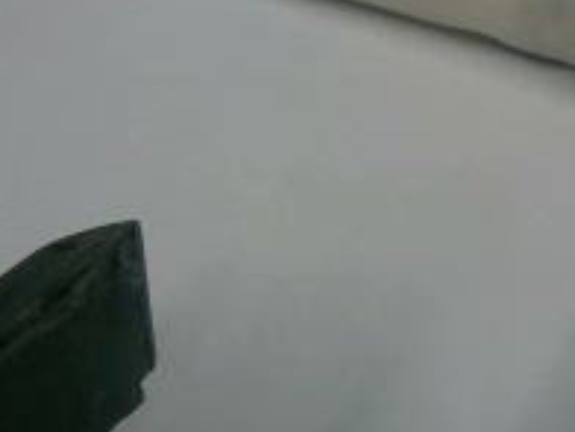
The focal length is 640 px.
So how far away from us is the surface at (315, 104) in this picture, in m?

approximately 0.198 m

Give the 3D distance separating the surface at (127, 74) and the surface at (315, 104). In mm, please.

approximately 60 mm

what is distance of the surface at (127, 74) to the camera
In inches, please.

approximately 8.3 in

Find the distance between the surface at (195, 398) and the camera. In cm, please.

approximately 13.8 cm

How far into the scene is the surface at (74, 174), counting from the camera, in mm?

approximately 183 mm

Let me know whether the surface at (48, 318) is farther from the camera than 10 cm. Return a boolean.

false

